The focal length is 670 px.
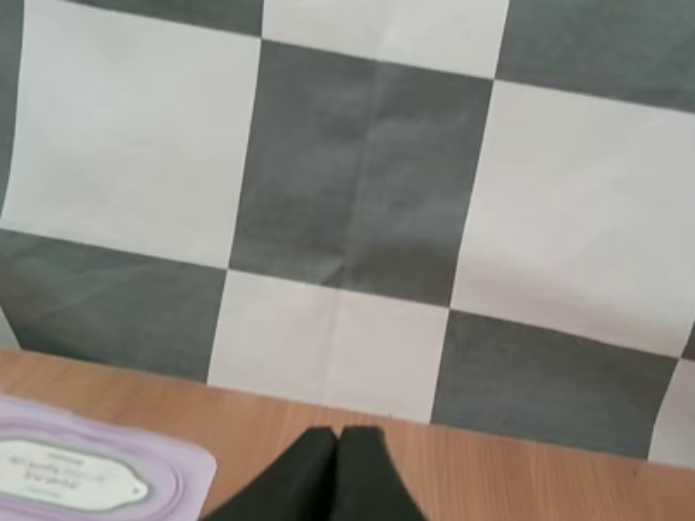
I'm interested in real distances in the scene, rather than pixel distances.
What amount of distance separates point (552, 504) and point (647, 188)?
20.4 cm

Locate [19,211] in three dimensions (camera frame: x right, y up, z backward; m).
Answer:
(-0.220, 0.033, -0.477)

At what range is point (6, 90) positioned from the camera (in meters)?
0.468

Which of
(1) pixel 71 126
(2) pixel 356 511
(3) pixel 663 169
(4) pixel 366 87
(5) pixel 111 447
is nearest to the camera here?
(2) pixel 356 511

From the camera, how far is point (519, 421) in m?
0.453

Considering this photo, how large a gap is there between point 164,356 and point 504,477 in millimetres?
242

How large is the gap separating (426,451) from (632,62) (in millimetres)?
275

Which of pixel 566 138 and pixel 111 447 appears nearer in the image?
pixel 111 447

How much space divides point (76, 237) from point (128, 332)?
0.073 metres

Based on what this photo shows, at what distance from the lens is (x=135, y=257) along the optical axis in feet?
1.554

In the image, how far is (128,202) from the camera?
1.548 ft

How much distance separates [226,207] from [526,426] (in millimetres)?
256

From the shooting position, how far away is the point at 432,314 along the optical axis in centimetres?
45.4

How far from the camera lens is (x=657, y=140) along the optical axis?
39.9 centimetres

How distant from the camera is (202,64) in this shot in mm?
452

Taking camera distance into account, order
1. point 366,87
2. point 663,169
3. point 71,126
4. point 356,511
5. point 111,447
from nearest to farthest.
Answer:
point 356,511
point 111,447
point 663,169
point 366,87
point 71,126

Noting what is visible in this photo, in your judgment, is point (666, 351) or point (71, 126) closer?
point (666, 351)

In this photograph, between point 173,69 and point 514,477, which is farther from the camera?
point 173,69

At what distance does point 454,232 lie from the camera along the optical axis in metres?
0.441

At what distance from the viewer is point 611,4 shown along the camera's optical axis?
0.391 m

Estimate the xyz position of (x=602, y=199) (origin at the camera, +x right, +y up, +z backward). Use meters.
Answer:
(0.163, 0.039, -0.414)

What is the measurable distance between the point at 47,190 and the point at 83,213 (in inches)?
1.11

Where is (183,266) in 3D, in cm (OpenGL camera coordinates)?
(-11.0, -0.4, -47.2)
